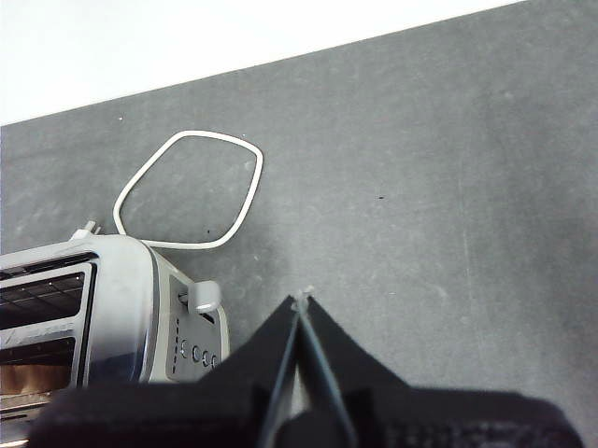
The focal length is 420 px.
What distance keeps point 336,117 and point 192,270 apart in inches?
11.14

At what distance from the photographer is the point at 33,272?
34.1 cm

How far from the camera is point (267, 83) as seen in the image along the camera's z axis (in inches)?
25.24

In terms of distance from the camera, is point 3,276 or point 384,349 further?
point 384,349

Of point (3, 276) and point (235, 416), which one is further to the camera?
point (3, 276)

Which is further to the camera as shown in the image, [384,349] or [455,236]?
[455,236]

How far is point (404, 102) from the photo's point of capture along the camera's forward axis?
574mm

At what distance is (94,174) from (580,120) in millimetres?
653

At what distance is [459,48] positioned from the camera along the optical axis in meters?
0.598

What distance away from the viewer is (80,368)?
295 mm

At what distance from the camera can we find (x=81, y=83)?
0.663 meters

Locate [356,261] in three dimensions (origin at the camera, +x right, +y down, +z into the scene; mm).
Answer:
(58, 45, 483)

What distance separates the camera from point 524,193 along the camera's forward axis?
18.91 inches

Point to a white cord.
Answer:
(250, 194)

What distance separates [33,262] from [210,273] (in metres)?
0.203

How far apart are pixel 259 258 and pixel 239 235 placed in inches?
1.68

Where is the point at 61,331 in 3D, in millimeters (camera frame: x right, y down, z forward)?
(-179, 80, 309)

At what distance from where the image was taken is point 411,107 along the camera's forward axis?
0.567 m
